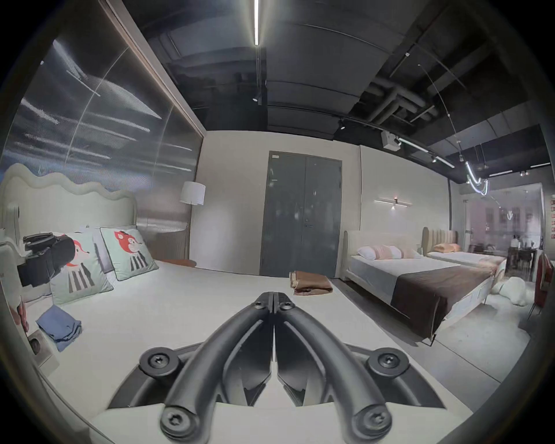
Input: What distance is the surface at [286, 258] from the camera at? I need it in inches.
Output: Roughly 116.5 inches
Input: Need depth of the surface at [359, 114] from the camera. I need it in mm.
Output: Roughly 2911 millimeters
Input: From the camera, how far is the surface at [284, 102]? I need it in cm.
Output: Roughly 208.7 centimeters
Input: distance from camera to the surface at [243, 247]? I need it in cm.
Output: Roughly 289.1 centimeters
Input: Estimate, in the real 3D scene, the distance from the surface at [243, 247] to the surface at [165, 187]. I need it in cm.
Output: Roughly 165.1 centimeters
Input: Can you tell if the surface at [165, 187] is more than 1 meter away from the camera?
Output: Yes
